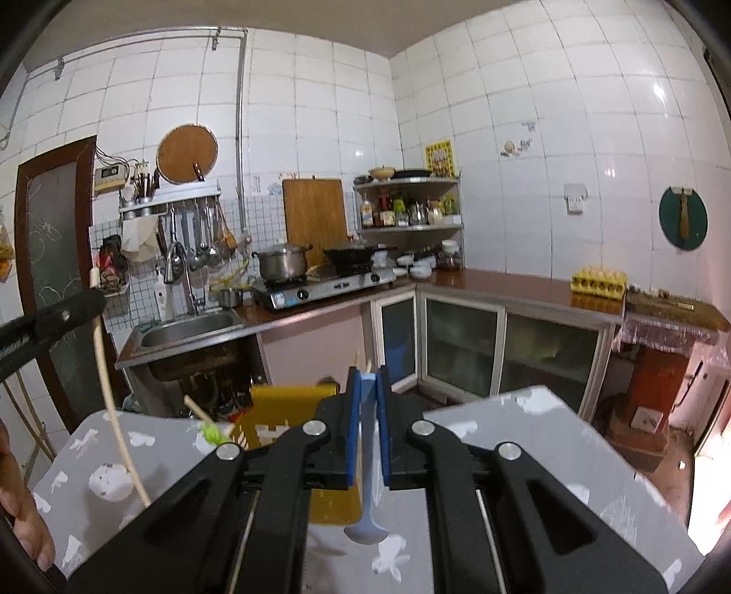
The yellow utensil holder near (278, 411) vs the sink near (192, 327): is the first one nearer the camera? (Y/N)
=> Y.
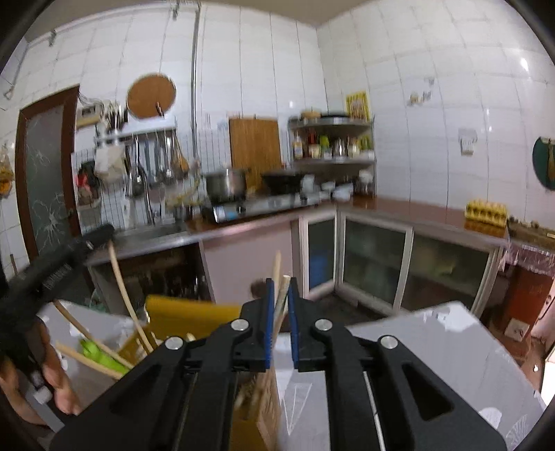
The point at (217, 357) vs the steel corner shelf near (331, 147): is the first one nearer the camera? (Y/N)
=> Y.
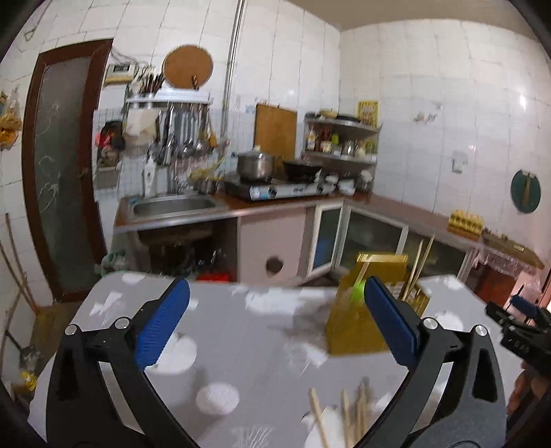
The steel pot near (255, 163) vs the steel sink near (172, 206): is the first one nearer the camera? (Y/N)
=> N.
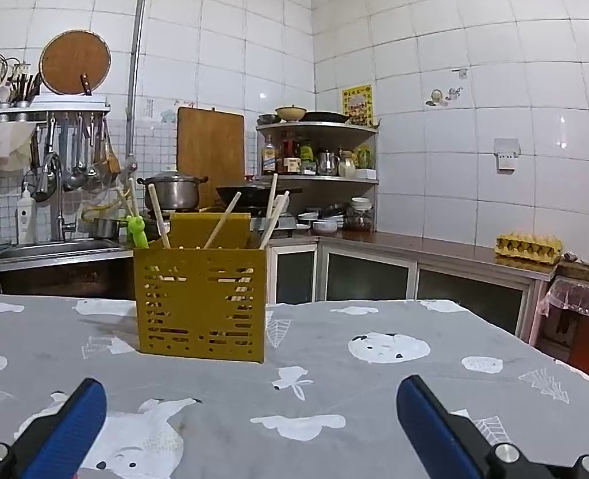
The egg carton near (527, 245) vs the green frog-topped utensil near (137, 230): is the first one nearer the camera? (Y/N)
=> N.
